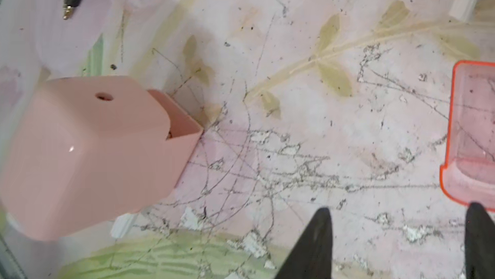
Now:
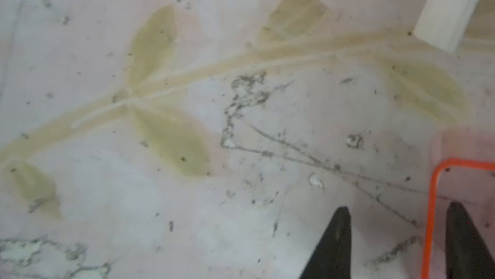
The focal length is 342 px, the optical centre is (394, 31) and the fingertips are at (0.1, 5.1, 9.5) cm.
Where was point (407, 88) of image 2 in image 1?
[449, 48]
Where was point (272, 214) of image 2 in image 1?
[380, 117]
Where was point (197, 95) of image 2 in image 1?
[347, 56]
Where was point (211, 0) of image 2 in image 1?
[356, 10]
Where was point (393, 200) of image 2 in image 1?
[443, 109]
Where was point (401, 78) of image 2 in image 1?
[446, 43]
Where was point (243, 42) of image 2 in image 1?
[369, 29]
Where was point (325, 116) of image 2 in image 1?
[408, 64]
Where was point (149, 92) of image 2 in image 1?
[325, 55]
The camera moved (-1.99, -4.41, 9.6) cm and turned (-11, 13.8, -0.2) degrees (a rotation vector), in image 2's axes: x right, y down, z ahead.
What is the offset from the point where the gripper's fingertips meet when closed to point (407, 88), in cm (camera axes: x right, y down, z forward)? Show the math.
In image 1: (449, 48)
Lens distortion: small
Corrected for the turn = (449, 48) rotated by (11, -13.8, 0.2) degrees = (366, -18)
Parallax in y = -18 - 88 = -106 px
Pixels from centre = -18 - 31 = -49 px
Depth = (focal length * move down - pixels from centre * move ahead) / parallax = (342 * (-4.41) - (-49) * 9.6) / (-106) = (-1508.22 - (-470.4)) / (-106) = -1037.82 / (-106) = 9.8 cm
Right of the camera = (x - centre x) * depth / focal length = (407 - 394) * 9.8 / 342 = 0.4 cm
Down from the camera = (y - centre y) * depth / focal length = (88 - 31) * 9.8 / 342 = 1.6 cm
Offset = (right, down, depth) - fingertips = (0.4, 1.6, 9.8) - (0.1, 5.1, 9.5) = (0.3, -3.5, 0.3) cm
Between the fingers? no
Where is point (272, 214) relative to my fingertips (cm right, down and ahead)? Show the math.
In image 1: (380, 117)
Lens distortion: small
Corrected for the turn = (380, 117) rotated by (11, -13.8, 0.2) degrees = (296, 51)
Parallax in y = 51 - 214 = -163 px
Pixels from centre = 51 - 31 = 20 px
Depth = (focal length * move down - pixels from centre * move ahead) / parallax = (342 * (-4.41) - 20 * 9.6) / (-163) = (-1508.22 - 192) / (-163) = -1700.22 / (-163) = 10.4 cm
Right of the camera ≈ -3.7 cm
Down from the camera ≈ 5.2 cm
Offset = (right, down, depth) - fingertips = (-3.7, 5.2, 10.4) - (0.1, 5.1, 9.5) = (-3.8, 0.1, 0.9) cm
Between the fingers? maybe
